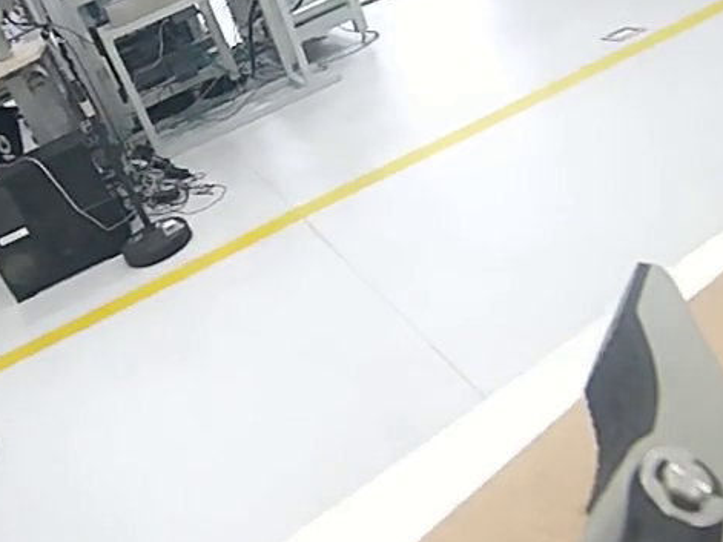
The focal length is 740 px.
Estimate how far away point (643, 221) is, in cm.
173.6
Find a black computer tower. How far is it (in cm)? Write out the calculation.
Pixel: (45, 215)
Endpoints: (19, 159), (75, 273)
Size in the image = sqrt((75 - 19)^2 + (273 - 159)^2) = 127 px
Physical size: about 45.1 cm
Distance from the camera = focal length * physical size / size in the image = 740 * 45.1 / 127 = 262.8 cm
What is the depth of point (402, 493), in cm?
49.0
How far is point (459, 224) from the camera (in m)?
2.032
